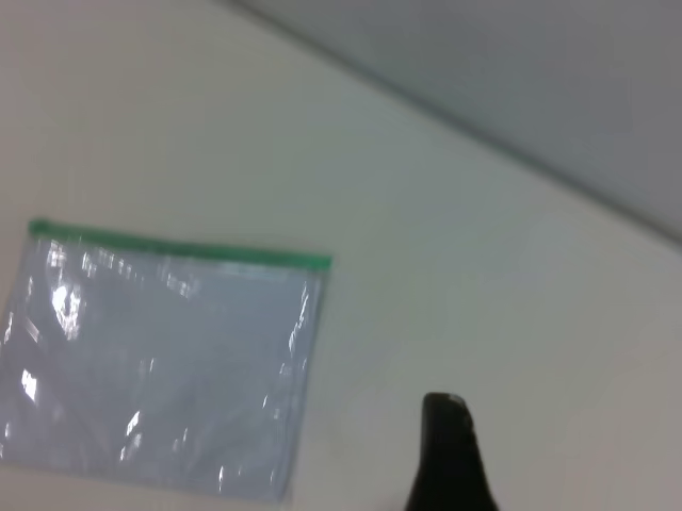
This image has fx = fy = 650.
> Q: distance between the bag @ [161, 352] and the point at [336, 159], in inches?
10.8 in
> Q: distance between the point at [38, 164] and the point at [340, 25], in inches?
14.1 in
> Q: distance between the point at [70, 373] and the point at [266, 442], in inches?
8.0 in
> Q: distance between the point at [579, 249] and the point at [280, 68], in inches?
15.2 in
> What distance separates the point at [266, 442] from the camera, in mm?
615 mm
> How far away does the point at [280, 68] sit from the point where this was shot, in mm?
746 mm
